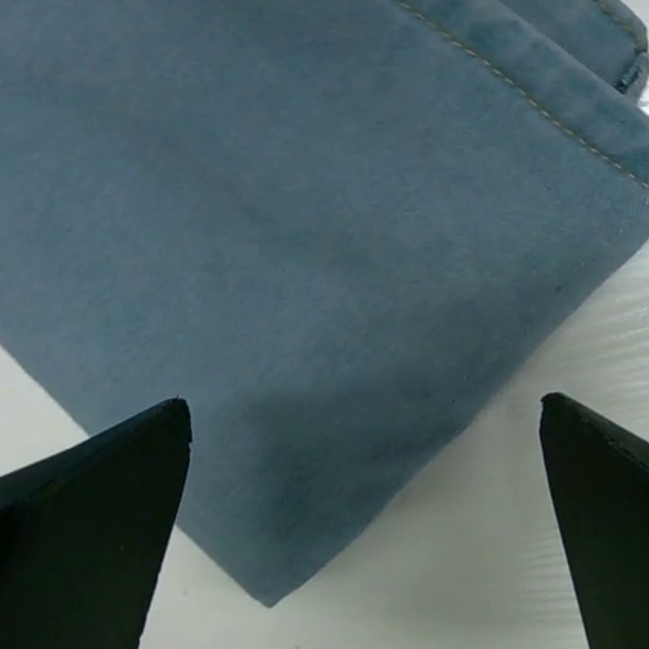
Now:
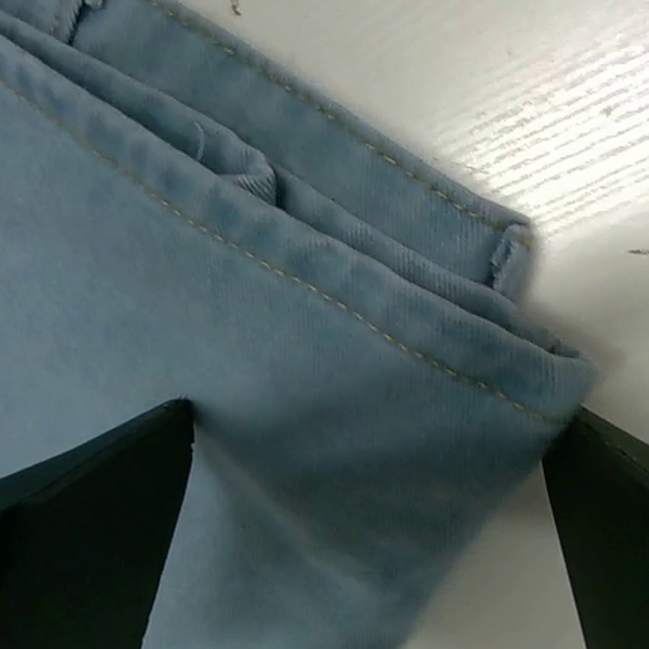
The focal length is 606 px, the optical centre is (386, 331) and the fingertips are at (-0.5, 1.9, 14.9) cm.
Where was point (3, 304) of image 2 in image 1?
[132, 63]
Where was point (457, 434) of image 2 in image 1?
[586, 204]
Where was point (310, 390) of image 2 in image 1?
[458, 159]
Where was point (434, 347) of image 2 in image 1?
[586, 124]
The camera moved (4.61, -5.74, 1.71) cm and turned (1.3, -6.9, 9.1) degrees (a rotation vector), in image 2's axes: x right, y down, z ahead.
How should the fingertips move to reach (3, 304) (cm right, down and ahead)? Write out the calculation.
Same point in image 1: (132, 63)
Lens distortion: small
Corrected for the turn = (132, 63) rotated by (-1.3, 6.9, -9.1) degrees = (180, 126)
Disparity in y = 126 - 304 = -178 px
Pixels from centre = 126 - 331 = -205 px
Depth = (focal length · move down - pixels from centre · move ahead) / disparity = (606 · (-5.74) - (-205) · 1.71) / (-178) = (-3478.44 - (-350.55)) / (-178) = -3127.89 / (-178) = 17.6 cm
Right of the camera ≈ -11.3 cm
Down from the camera ≈ -0.8 cm
Offset = (right, down, depth) - fingertips = (-11.3, -0.8, 17.6) - (-0.5, 1.9, 14.9) = (-10.8, -2.7, 2.7) cm
Between the fingers? no
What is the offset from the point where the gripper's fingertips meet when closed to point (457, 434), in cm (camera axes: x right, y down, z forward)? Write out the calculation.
Same point in image 1: (586, 204)
Lens distortion: small
Corrected for the turn = (586, 204) rotated by (-1.3, 6.9, -9.1) degrees = (646, 176)
Disparity in y = 176 - 434 = -258 px
Pixels from centre = 176 - 331 = -155 px
Depth = (focal length · move down - pixels from centre · move ahead) / disparity = (606 · (-5.74) - (-155) · 1.71) / (-258) = (-3478.44 - (-265.05)) / (-258) = -3213.39 / (-258) = 12.5 cm
Right of the camera = (x - centre x) · depth / focal length = (457 - 386) · 12.5 / 606 = 1.5 cm
Down from the camera = (y - centre y) · depth / focal length = (434 - 331) · 12.5 / 606 = 2.1 cm
Offset = (right, down, depth) - fingertips = (1.5, 2.1, 12.5) - (-0.5, 1.9, 14.9) = (2.0, 0.2, -2.4) cm
Between the fingers? maybe
